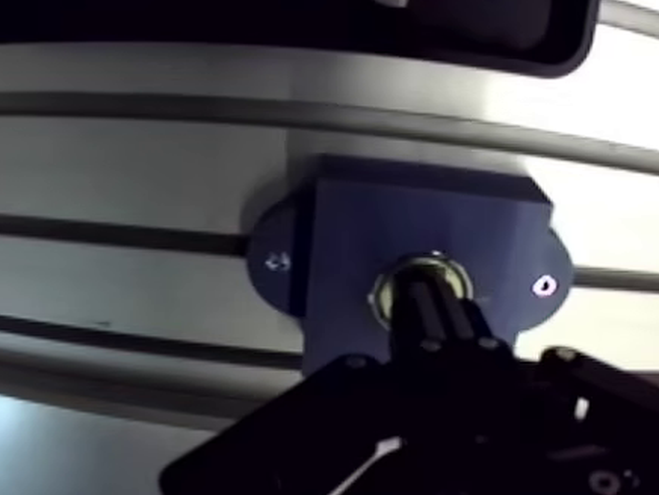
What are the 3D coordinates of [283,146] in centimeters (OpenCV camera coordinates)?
(-1.5, -3.4, 19.1)

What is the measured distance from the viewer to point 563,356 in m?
0.128

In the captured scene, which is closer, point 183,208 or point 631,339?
point 183,208

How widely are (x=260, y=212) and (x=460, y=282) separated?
0.237 feet

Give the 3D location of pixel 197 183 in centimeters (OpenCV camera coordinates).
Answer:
(-4.6, -2.2, 19.7)

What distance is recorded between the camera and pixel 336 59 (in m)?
0.178

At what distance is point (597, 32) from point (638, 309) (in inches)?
4.56

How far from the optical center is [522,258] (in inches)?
7.14

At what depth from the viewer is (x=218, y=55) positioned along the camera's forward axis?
0.582 feet

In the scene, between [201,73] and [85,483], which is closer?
[201,73]

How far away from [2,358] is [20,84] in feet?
0.436

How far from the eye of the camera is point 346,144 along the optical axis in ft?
0.623

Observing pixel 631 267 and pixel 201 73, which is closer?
pixel 201 73

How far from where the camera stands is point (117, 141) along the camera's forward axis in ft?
0.626

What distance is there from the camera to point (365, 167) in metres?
0.183

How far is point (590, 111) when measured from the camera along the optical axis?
7.13 inches
